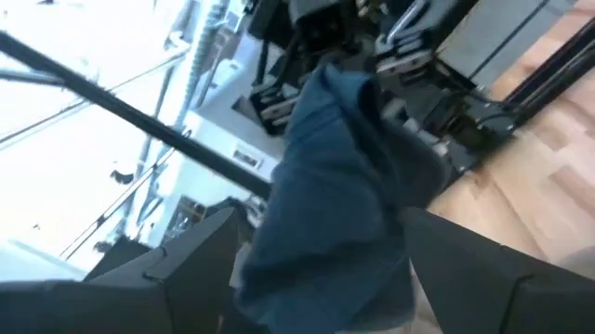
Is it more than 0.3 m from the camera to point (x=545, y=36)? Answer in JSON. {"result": true}
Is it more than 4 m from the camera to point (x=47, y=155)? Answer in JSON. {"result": false}
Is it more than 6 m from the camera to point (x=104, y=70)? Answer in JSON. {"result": false}
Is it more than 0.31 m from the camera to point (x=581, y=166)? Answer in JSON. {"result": true}
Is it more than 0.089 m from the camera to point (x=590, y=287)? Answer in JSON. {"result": false}
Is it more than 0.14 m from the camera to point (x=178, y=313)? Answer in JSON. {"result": false}
